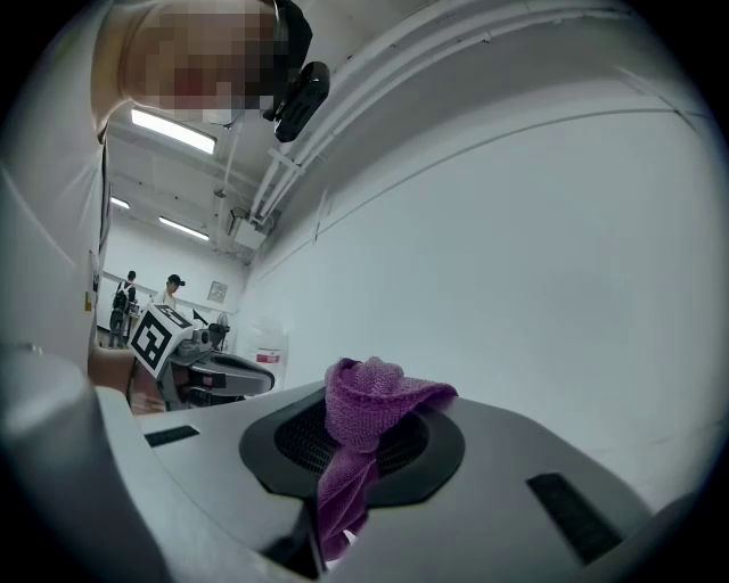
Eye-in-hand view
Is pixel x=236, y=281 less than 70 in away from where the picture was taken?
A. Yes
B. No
B
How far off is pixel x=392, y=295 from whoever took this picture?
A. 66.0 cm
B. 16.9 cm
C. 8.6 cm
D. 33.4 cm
A
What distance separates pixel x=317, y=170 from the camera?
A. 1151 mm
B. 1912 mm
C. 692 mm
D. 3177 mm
B
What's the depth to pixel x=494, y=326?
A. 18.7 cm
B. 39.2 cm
B
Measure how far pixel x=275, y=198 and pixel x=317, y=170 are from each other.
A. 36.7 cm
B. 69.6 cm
B
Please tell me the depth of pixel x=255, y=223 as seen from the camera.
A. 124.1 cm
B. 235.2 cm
B
